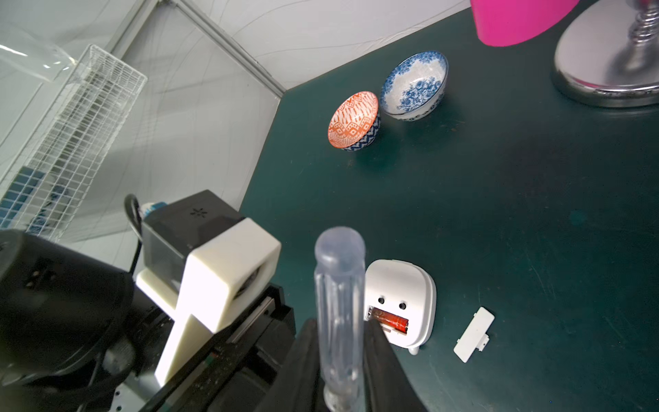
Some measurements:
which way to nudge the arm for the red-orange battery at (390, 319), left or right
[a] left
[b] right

[b]

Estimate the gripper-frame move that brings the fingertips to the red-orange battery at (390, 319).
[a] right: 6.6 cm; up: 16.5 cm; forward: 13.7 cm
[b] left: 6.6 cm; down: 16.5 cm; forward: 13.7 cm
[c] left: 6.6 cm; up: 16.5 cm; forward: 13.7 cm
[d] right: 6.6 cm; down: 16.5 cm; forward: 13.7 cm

[d]

